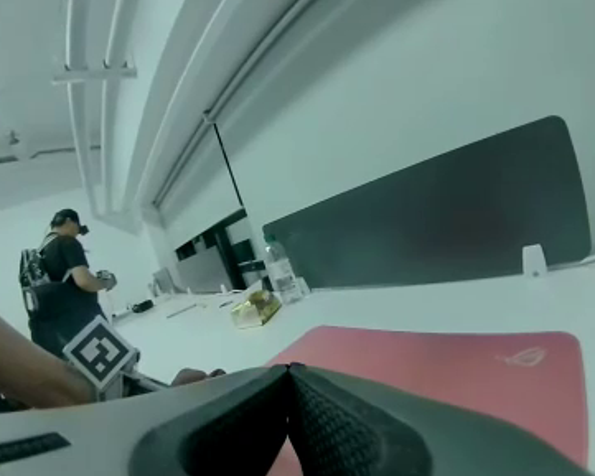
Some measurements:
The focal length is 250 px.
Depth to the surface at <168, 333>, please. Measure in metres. 0.85 m.
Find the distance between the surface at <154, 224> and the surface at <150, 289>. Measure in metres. 0.72 m.
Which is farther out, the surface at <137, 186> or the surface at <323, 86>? The surface at <137, 186>.
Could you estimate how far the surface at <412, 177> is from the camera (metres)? 0.45 m.
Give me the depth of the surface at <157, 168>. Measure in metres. 1.88 m.
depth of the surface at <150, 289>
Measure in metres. 2.46 m.
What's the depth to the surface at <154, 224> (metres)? 2.58 m.
